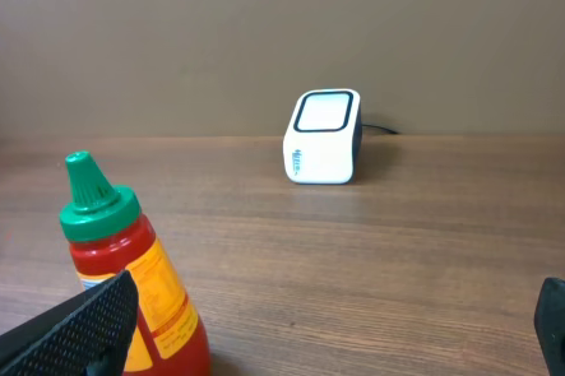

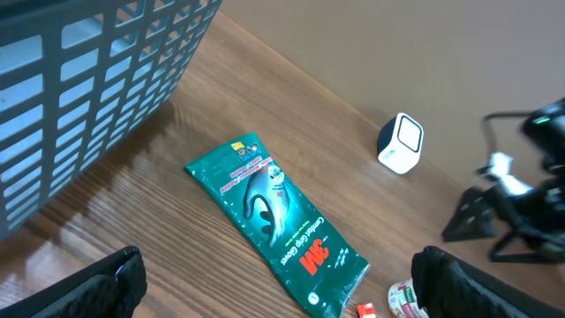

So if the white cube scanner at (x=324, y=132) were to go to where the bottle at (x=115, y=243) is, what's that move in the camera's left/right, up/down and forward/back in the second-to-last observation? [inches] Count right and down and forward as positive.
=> -4.1, +2.7, -11.7
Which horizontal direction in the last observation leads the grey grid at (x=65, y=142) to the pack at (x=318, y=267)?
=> right
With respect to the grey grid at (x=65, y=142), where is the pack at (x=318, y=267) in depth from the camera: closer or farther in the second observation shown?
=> farther
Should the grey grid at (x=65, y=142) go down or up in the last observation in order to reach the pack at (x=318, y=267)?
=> down
